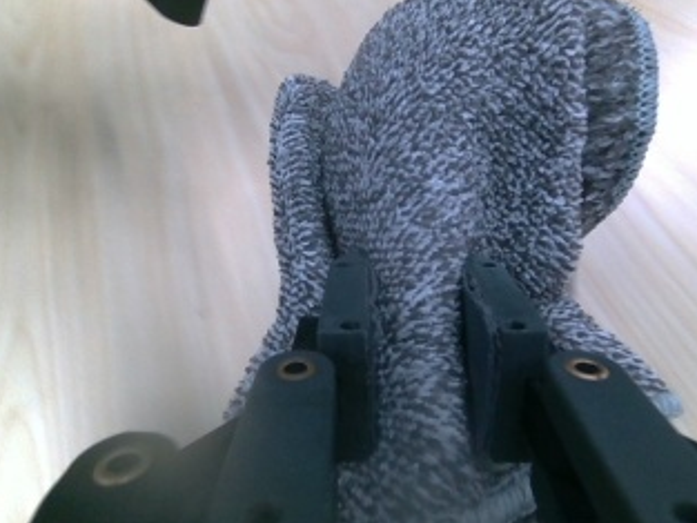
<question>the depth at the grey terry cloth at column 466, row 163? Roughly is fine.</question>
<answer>Looks like 0.09 metres.</answer>
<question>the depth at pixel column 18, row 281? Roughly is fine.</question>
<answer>Looks like 0.24 metres.</answer>
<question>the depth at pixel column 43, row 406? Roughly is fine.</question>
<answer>Looks like 0.20 metres.</answer>
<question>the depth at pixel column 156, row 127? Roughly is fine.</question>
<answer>Looks like 0.29 metres.</answer>
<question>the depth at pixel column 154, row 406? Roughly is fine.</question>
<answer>Looks like 0.20 metres.</answer>
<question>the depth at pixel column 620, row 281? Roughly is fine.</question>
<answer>Looks like 0.21 metres.</answer>
